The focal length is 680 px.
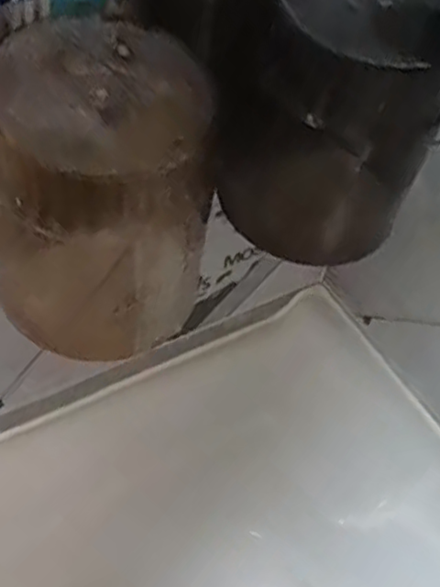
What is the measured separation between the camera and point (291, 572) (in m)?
0.516

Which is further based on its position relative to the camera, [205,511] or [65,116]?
[205,511]

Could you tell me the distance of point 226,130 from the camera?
29.3 centimetres

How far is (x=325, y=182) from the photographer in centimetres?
29.5

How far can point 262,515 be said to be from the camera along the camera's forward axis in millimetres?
521

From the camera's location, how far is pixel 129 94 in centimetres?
20.8

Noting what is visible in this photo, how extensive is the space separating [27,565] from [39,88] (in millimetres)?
360

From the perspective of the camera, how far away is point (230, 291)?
0.508 meters

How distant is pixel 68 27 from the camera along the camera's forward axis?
0.721 feet

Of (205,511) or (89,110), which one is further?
(205,511)

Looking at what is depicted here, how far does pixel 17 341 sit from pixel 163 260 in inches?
8.34

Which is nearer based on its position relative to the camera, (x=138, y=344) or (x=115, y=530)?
(x=138, y=344)

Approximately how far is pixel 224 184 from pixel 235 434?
272 millimetres

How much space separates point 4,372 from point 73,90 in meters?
0.277

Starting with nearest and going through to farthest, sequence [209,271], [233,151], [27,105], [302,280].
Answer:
[27,105], [233,151], [209,271], [302,280]

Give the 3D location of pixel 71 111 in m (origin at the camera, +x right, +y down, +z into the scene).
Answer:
(-0.042, -0.052, 0.200)

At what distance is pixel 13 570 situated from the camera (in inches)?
17.55

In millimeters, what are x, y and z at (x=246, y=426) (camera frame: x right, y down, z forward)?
(20, 104, 526)

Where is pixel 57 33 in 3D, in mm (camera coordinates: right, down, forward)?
(-50, -79, 217)

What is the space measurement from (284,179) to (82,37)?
11.1 centimetres

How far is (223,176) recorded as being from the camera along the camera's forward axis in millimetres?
300

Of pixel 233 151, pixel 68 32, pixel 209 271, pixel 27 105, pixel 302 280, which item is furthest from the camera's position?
pixel 302 280
